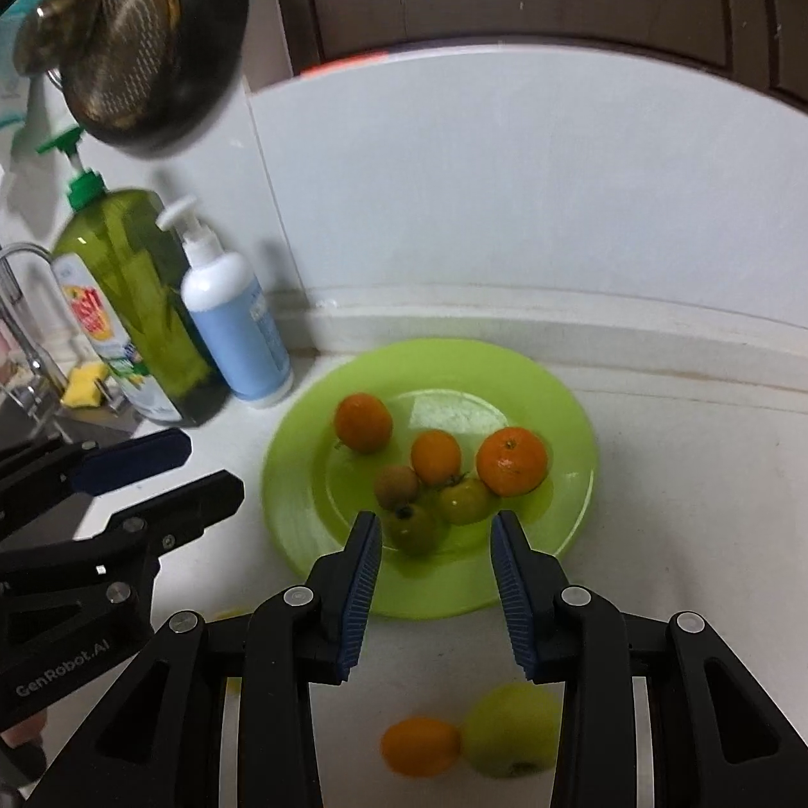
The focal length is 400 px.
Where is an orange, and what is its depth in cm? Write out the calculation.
Pixel: (513, 455)
Endpoints: (479, 478), (544, 445)
Apparent size = √((544 − 479)² + (478 − 445)²) = 73 px
Physical size ≈ 4.2 cm
Distance = focal length × physical size / apparent size = 400 × 4.2 / 73 = 23.0 cm
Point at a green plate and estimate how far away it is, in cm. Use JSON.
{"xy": [467, 389], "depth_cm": 30.1}
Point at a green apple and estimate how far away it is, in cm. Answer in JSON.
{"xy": [510, 733], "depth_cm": 11.7}
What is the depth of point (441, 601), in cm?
18.8
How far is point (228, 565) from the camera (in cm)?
22.8
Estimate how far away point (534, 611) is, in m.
0.070
